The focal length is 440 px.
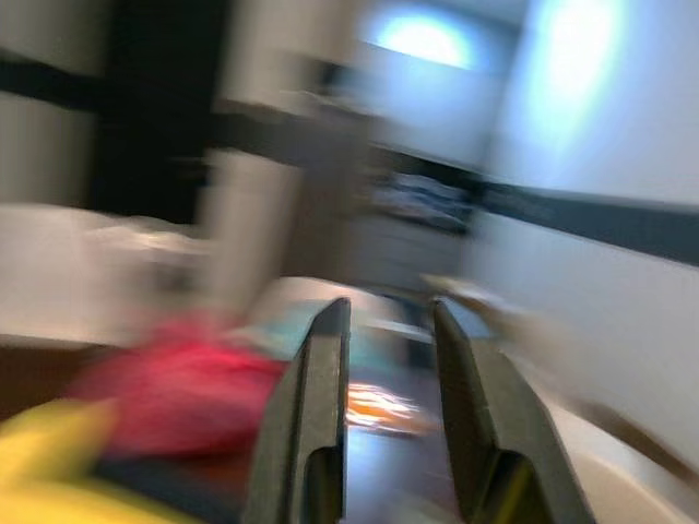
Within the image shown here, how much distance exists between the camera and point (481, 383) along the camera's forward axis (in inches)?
3.00

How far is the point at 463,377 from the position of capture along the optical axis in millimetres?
80

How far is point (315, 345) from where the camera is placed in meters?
0.084

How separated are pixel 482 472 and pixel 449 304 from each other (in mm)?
34

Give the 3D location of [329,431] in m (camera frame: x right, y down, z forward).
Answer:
(-0.003, 0.028, 0.070)

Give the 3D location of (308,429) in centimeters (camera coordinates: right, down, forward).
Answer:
(-0.6, 2.8, 7.0)

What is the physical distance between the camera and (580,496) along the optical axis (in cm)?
6.5

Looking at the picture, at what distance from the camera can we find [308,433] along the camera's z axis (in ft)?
0.229

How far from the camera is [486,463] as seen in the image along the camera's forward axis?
7.1 centimetres

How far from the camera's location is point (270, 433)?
7.0 cm

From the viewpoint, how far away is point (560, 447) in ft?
0.241

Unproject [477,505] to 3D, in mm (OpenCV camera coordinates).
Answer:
(22, 42, 74)

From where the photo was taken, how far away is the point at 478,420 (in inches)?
2.86
